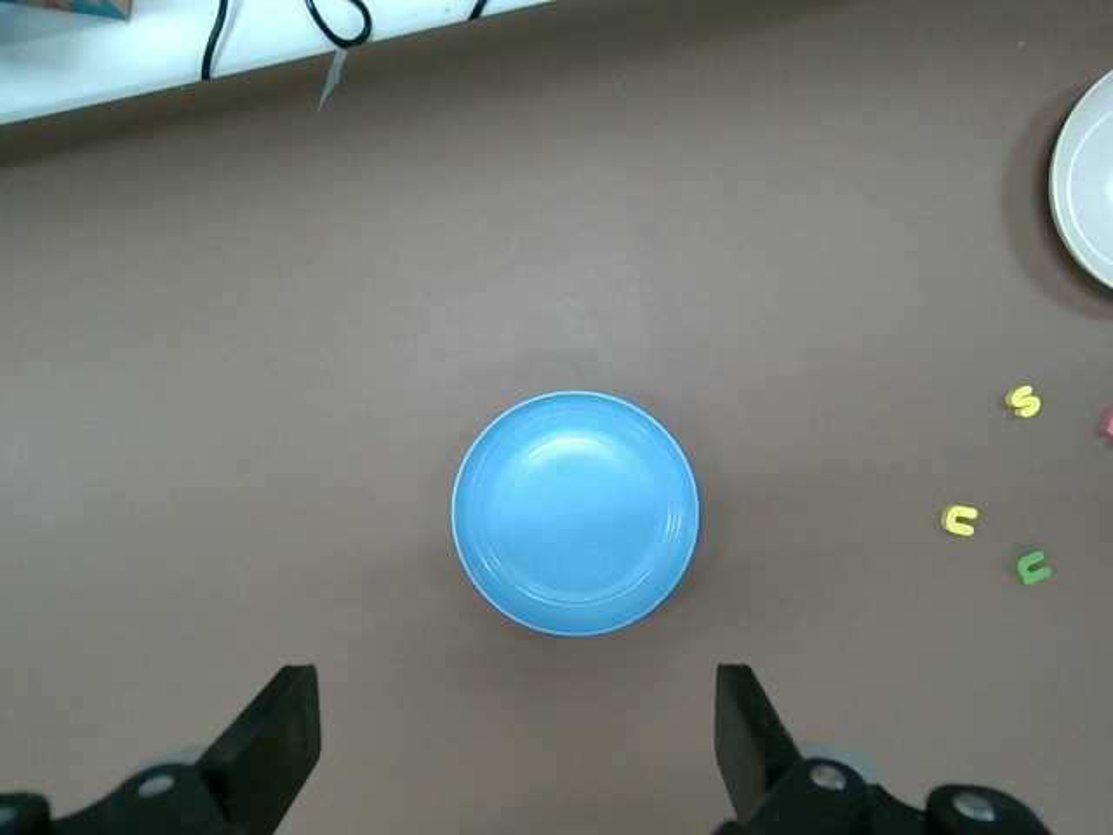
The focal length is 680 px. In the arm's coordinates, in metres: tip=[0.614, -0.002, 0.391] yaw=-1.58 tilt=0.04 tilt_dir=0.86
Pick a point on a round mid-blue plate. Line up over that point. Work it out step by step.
Round mid-blue plate: pixel (574, 496)
Going straight down, the gripper lands at: (565, 471)
Offset right in the picture ≈ 0.007 m
Offset up in the picture ≈ -0.021 m
Picture right, in the arm's axes = (cos(yaw), sin(yaw)) = (cos(-1.58), sin(-1.58)) = (-0.009, -1.000)
Picture up, in the arm's axes = (-sin(yaw), cos(yaw)) = (1.000, -0.009)
Move = offset right × picture right + offset up × picture up = 0.007 × (-0.009, -1.000) + (-0.021) × (1.000, -0.009) = (-0.021, -0.007) m
New position = tip + move = (0.614, -0.002) + (-0.021, -0.007) = (0.593, -0.009) m
Length of the move = √((-0.021)² + (-0.007)²) = 0.022 m
Lined up to begin with (within 0.02 m)? 0.022 ≥ 0.02, so no
